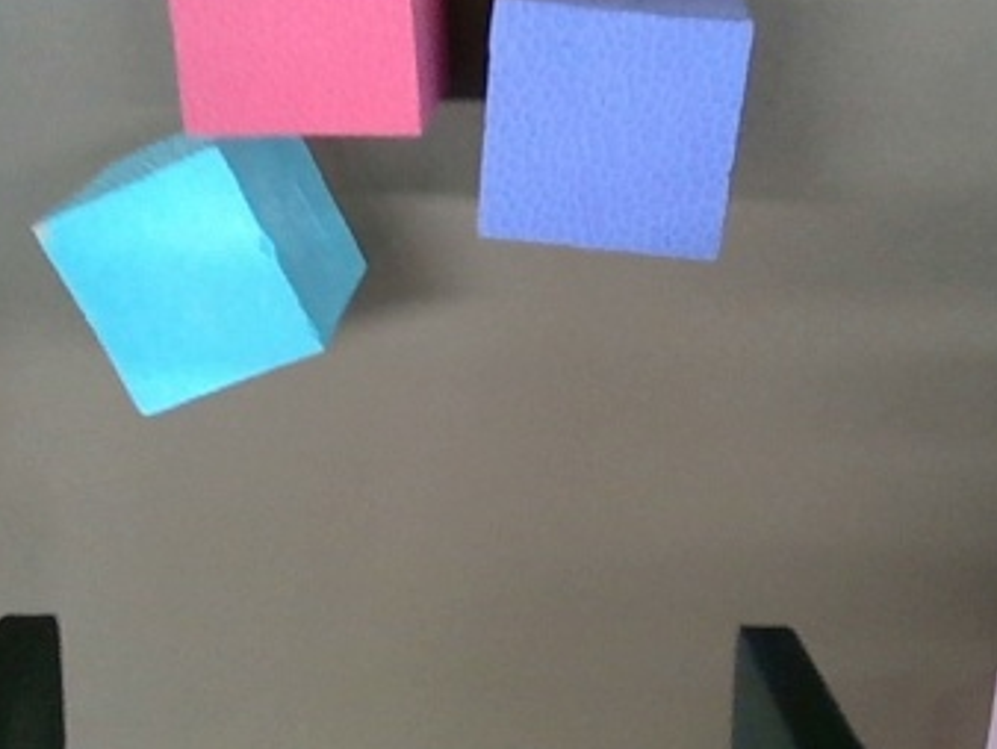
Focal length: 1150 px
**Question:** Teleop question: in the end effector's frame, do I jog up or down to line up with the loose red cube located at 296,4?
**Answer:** Up.

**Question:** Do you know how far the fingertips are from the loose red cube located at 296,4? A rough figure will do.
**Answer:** 16 centimeters.

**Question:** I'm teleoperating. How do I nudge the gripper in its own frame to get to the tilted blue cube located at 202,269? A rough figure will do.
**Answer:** Left: 6 centimeters; up: 5 centimeters; forward: 14 centimeters.

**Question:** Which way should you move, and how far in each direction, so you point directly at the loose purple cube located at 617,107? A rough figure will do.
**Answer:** Right: 4 centimeters; up: 9 centimeters.

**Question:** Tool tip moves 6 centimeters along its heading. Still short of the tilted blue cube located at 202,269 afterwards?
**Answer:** Yes.

